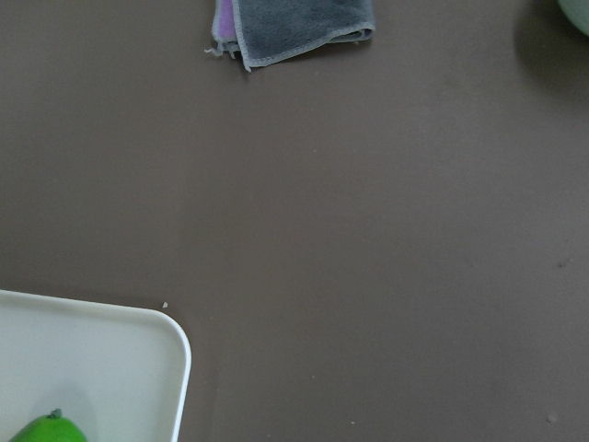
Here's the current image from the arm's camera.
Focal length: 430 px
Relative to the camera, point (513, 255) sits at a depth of 28.1 cm.
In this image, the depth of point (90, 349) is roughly 30.3 cm.
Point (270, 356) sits 28.6 cm from the camera.
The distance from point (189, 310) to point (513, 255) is 22.4 cm.
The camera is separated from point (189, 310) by 30.2 cm.
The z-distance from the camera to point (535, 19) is 32.1 cm.
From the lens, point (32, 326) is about 31.4 cm away.
